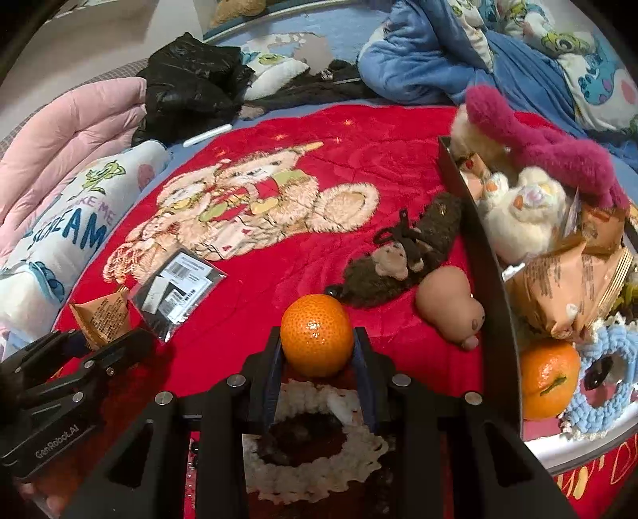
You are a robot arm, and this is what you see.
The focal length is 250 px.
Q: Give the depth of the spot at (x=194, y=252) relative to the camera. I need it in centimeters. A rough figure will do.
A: I'd say 22 centimeters.
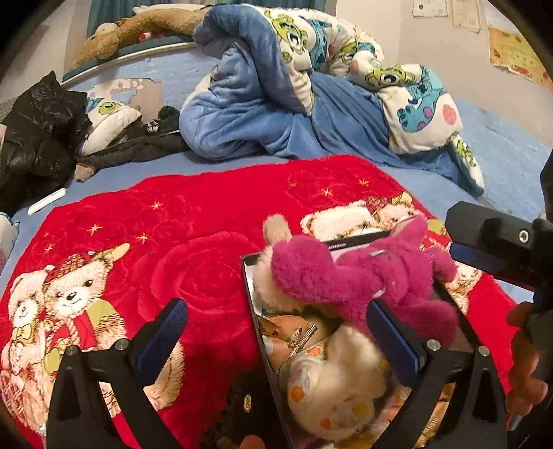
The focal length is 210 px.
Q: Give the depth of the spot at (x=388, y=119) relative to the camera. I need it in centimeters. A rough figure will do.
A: I'd say 60 centimeters.
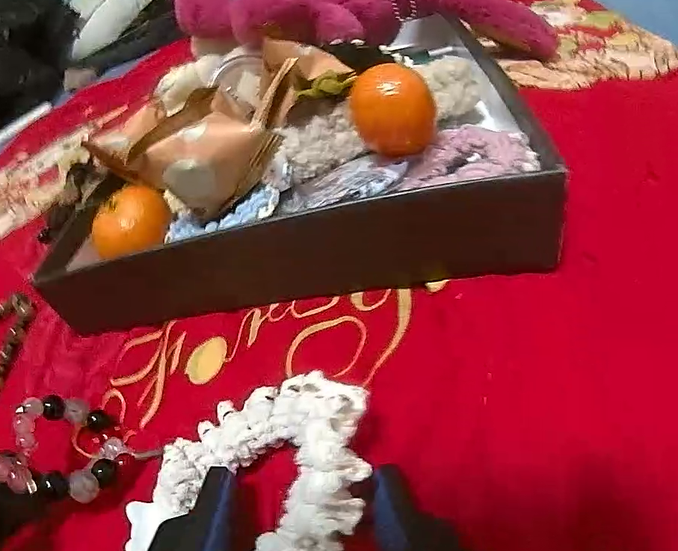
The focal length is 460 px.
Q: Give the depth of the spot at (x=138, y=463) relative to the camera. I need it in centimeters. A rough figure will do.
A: I'd say 13 centimeters.
